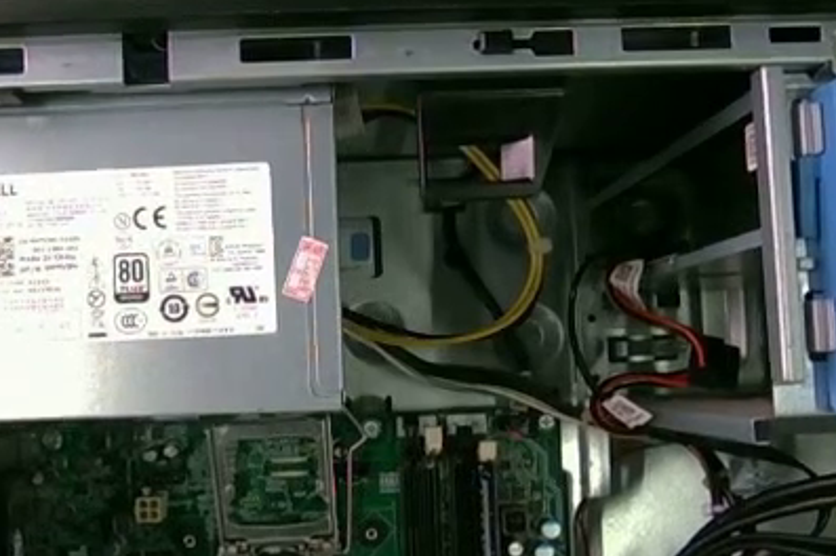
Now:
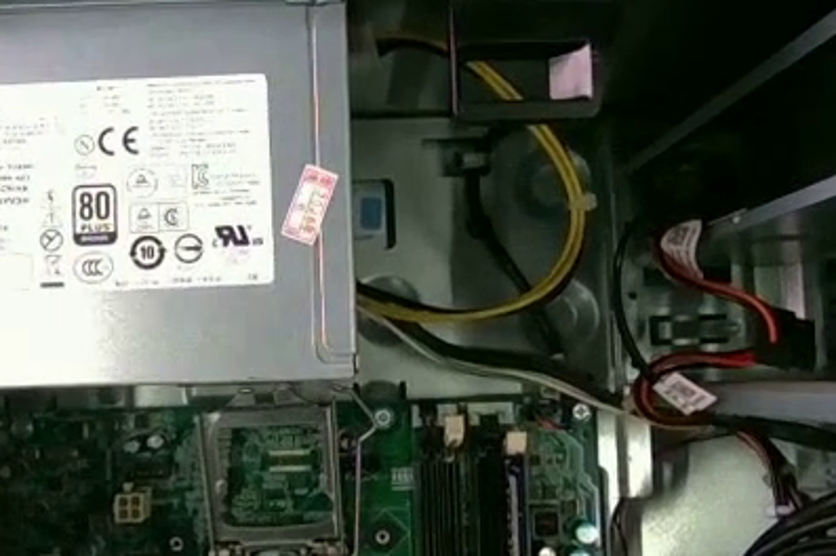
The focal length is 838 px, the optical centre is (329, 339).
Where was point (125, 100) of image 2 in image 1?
[155, 184]
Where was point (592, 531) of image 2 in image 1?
[556, 528]
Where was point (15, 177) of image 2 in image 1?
[66, 248]
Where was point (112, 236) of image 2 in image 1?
[146, 295]
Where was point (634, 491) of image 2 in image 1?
[594, 492]
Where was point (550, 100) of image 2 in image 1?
[501, 181]
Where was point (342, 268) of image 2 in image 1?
[331, 321]
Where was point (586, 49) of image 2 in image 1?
[530, 139]
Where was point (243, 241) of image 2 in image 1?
[251, 298]
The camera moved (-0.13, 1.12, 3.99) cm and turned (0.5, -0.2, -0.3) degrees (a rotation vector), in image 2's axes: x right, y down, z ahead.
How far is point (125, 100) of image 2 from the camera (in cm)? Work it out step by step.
Match in image 1: (155, 184)
Lens distortion: small
Corrected for the turn = (155, 184) rotated by (-0.5, 0.2, 0.3) degrees = (159, 191)
Shift in y = 191 − 100 = 91 px
Pixels from centre = 191 − 339 = -148 px
Depth = (focal length × move down − pixels from centre × move ahead) / shift = (838 × 1.12 − (-148) × 3.99) / 91 = (938.56 − (-590.52)) / 91 = 1529.08 / 91 = 16.8 cm
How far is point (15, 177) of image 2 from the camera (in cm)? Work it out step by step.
Match in image 1: (66, 248)
Lens distortion: small
Corrected for the turn = (66, 248) rotated by (-0.5, 0.2, 0.3) degrees = (70, 254)
Shift in y = 254 − 177 = 77 px
Pixels from centre = 254 − 339 = -85 px
Depth = (focal length × move down − pixels from centre × move ahead) / shift = (838 × 1.12 − (-85) × 3.99) / 77 = (938.56 − (-339.15)) / 77 = 1277.71 / 77 = 16.6 cm
